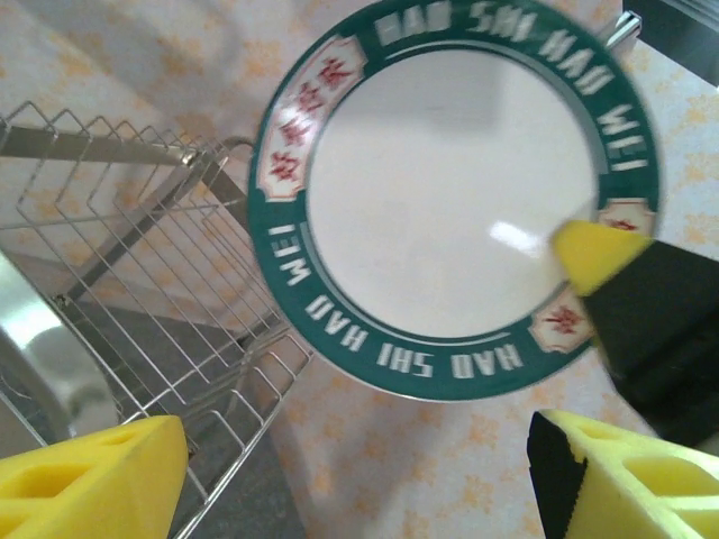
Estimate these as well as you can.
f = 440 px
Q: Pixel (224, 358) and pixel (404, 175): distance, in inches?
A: 29.6in
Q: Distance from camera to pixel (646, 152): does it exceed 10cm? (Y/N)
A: Y
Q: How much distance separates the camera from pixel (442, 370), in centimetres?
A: 20.4cm
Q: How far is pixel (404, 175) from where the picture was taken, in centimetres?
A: 20.9cm
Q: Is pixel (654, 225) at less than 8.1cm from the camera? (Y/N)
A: N
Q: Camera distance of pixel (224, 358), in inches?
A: 34.3in
